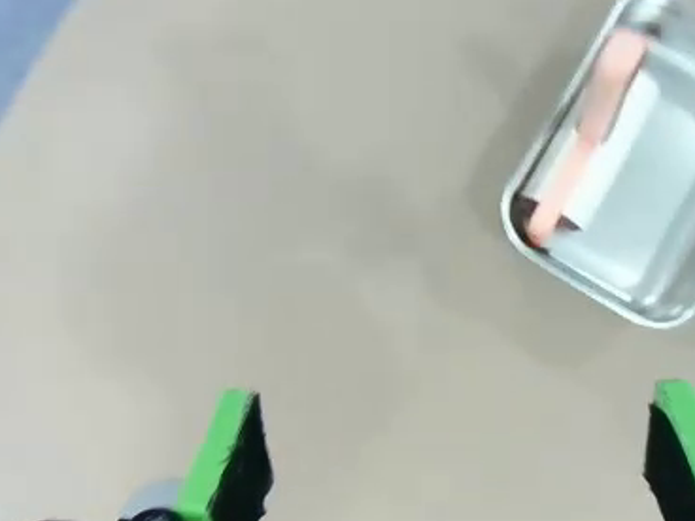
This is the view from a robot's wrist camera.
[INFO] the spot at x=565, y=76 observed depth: 416 mm
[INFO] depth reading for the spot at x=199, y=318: 445 mm
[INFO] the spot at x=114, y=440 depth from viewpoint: 452 mm
